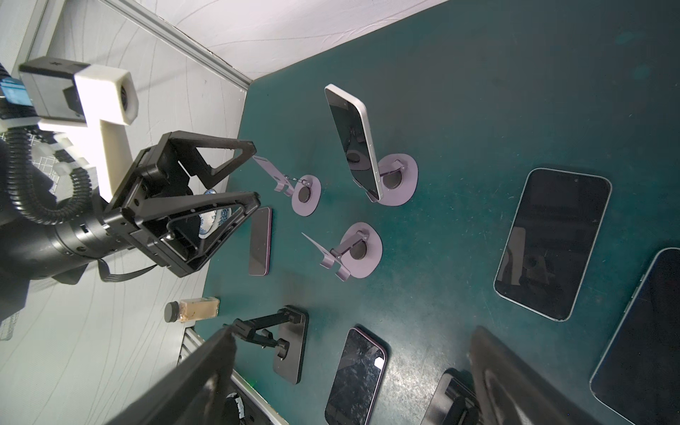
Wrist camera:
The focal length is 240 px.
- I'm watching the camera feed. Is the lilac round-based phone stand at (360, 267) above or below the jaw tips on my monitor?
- above
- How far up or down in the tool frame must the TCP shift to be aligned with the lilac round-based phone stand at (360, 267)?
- down 7.0 in
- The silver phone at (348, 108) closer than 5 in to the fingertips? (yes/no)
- no
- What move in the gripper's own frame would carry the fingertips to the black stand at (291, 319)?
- left 4.2 in; down 11.0 in; forward 9.5 in
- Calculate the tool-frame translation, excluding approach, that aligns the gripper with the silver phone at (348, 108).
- left 0.1 in; up 2.4 in
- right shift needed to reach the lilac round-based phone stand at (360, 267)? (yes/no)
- yes
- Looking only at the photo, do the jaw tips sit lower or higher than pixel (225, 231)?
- lower
